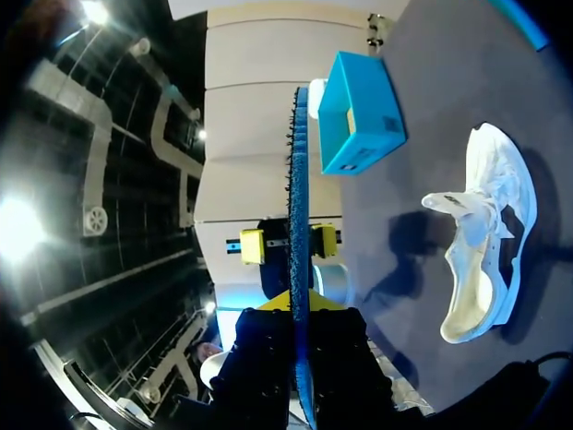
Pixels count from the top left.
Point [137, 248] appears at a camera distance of 12.4 feet.
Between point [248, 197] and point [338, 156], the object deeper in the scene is point [248, 197].
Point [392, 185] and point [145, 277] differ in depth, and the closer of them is point [392, 185].
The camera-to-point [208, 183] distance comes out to 6.0 feet.
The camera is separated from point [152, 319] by 12.4 feet.
